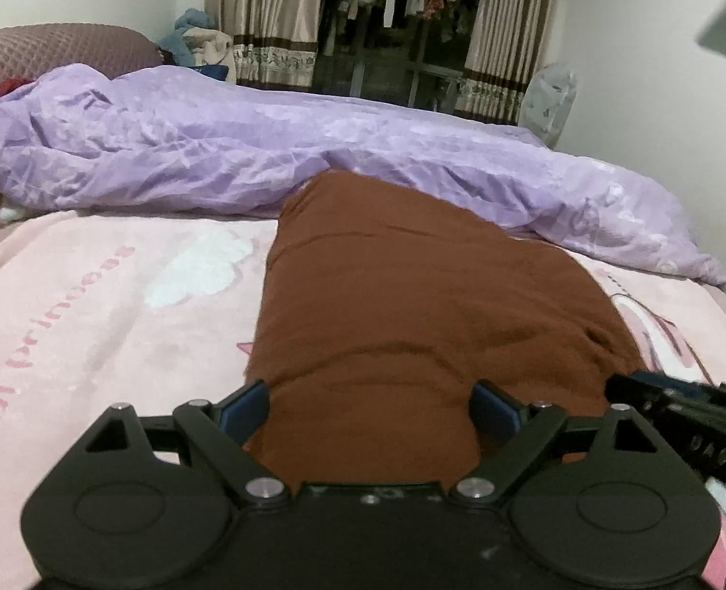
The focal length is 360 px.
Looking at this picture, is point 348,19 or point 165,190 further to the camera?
point 348,19

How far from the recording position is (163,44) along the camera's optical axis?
1640 mm

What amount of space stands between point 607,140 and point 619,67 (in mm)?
494

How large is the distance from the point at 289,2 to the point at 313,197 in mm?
2370

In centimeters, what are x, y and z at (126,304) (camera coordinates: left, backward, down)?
(22.7, -28.6, 0.9)

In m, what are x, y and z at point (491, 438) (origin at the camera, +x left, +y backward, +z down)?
(-0.045, -0.112, 0.051)

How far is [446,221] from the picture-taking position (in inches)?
10.19

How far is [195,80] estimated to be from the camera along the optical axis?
1.259 meters

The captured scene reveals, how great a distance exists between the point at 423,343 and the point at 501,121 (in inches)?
103.33

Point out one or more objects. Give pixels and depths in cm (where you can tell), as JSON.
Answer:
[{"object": "crumpled purple duvet", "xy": [219, 143], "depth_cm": 52.2}, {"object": "maroon headboard", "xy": [60, 47]}, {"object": "large brown garment", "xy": [426, 311], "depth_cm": 16.7}]

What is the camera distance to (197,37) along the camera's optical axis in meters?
1.739

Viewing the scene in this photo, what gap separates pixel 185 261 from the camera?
356 mm

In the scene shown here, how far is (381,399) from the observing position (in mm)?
136

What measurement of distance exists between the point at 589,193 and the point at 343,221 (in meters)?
0.660

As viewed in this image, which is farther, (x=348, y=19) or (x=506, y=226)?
(x=348, y=19)

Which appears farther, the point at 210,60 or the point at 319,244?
the point at 210,60

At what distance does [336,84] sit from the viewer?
10.090 feet

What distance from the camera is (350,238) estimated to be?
221 mm
